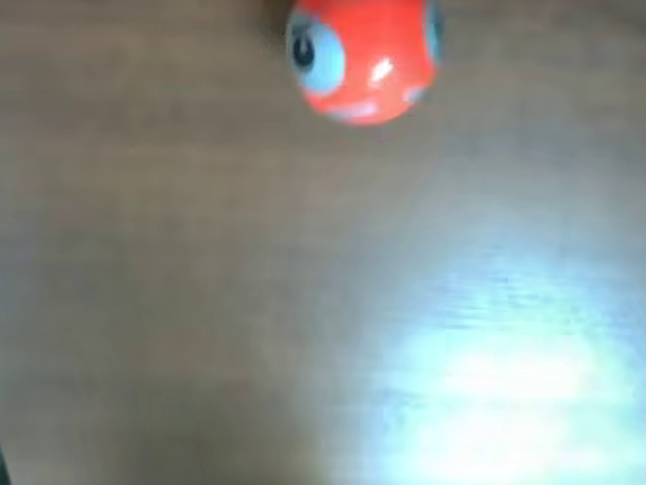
**Which one is more distant from the lens: pixel (x=59, y=74) or pixel (x=423, y=320)?**
Pixel (x=423, y=320).

**Is pixel (x=357, y=367) or is pixel (x=571, y=49) the farther one from the camera?**
Pixel (x=357, y=367).

**Compute the depth of pixel (x=481, y=88) in camera coordinates. Write numbers in words.**
Twenty-nine centimetres.

**Give the 3D distance separating pixel (x=59, y=74) and pixel (x=292, y=320). Write numbers in words.**
Sixteen centimetres.

**depth of pixel (x=292, y=320)
Write numbers in words.**
Thirty-two centimetres.

**Estimate the true distance between pixel (x=228, y=178) and pixel (x=571, y=49). Write numbers in words.**
Seventeen centimetres.

